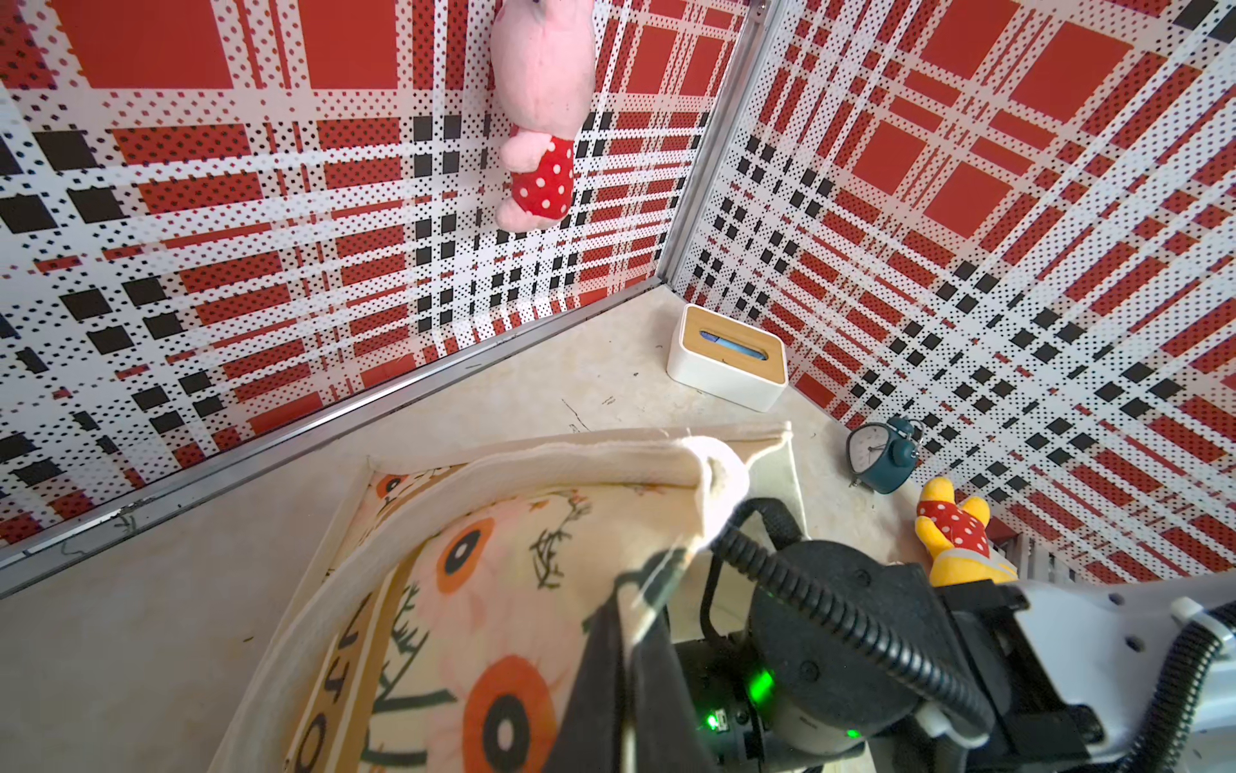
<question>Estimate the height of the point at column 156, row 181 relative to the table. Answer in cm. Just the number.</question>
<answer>24.5</answer>
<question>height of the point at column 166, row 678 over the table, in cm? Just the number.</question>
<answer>0.0</answer>
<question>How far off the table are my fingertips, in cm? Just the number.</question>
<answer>34.9</answer>
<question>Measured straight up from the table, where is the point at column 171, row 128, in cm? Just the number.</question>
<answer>27.7</answer>
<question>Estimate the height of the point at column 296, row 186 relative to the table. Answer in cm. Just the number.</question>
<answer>23.0</answer>
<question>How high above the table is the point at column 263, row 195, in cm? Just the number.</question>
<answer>22.6</answer>
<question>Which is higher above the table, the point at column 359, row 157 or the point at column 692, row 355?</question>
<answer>point at column 359, row 157</answer>
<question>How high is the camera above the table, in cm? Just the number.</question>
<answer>44.9</answer>
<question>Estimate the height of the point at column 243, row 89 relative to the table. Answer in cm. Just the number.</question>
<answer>29.9</answer>
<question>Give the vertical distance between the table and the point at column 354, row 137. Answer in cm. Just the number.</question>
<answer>26.5</answer>
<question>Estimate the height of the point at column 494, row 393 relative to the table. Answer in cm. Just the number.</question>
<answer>0.0</answer>
